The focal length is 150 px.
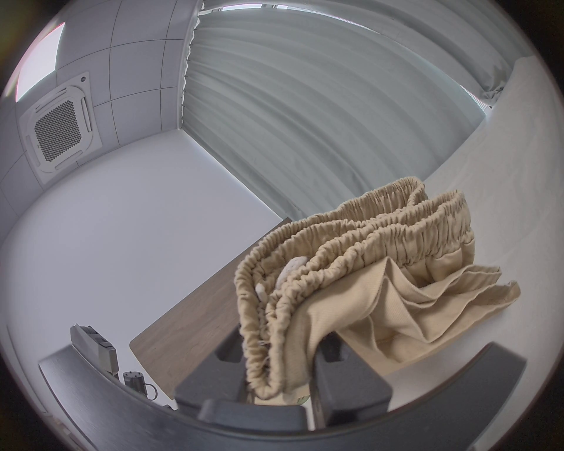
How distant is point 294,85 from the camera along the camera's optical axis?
74.7 cm

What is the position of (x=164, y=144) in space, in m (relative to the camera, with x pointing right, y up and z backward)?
(-1.458, 1.022, -1.479)

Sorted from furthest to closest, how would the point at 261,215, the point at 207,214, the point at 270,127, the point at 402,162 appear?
the point at 261,215 → the point at 207,214 → the point at 270,127 → the point at 402,162

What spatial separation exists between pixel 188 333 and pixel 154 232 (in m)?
0.737

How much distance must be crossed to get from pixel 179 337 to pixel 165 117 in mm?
2408

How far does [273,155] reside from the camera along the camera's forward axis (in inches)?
45.23

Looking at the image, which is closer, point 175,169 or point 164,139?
point 175,169

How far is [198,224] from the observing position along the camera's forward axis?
3.634 ft

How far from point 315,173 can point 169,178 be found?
4.405 feet

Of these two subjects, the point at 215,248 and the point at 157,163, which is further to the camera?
the point at 157,163

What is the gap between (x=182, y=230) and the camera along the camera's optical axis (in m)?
1.030

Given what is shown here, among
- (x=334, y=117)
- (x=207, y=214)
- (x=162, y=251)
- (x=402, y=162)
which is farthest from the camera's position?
(x=207, y=214)

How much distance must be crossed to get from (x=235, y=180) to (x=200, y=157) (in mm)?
547

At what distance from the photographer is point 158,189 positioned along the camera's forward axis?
1.128m

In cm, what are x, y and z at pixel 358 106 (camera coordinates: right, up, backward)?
(41.5, 64.2, -62.9)

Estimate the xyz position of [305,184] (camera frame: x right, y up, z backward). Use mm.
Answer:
(184, 313, -1125)

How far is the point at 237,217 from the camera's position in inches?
50.37

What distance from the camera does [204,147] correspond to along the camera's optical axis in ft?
5.223

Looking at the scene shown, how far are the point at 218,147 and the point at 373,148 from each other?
1443mm

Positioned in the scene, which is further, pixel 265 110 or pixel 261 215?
pixel 261 215

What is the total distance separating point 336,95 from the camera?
65.5 centimetres

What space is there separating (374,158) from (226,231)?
113.6 cm

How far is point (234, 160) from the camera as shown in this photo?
4.607 ft
